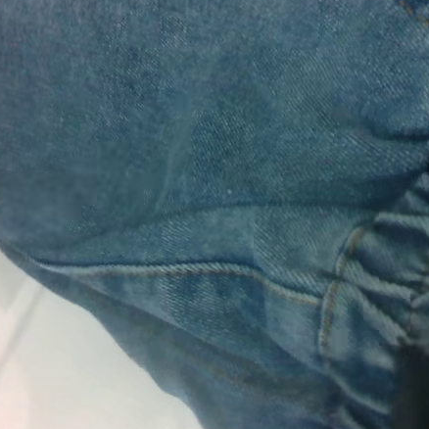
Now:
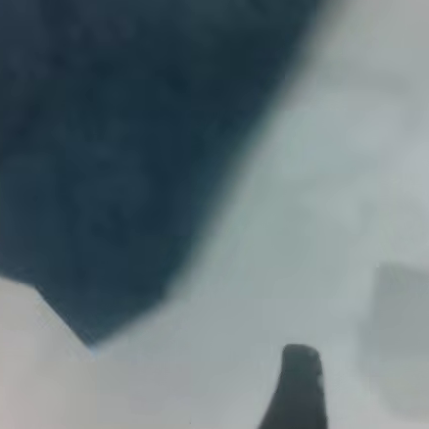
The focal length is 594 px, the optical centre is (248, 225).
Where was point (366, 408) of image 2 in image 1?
out of view
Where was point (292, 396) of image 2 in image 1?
on the gripper
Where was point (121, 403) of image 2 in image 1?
out of view
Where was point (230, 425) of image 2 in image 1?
out of view
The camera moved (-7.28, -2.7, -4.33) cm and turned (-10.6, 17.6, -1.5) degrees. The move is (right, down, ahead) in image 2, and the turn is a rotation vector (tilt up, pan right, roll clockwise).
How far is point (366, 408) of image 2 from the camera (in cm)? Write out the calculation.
Same point in image 1: out of view, so can't triangulate
Estimated depth ≈ 22.4 cm
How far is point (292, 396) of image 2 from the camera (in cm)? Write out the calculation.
Same point in image 1: it moves with the camera, so can't triangulate
Estimated depth ≈ 10.2 cm
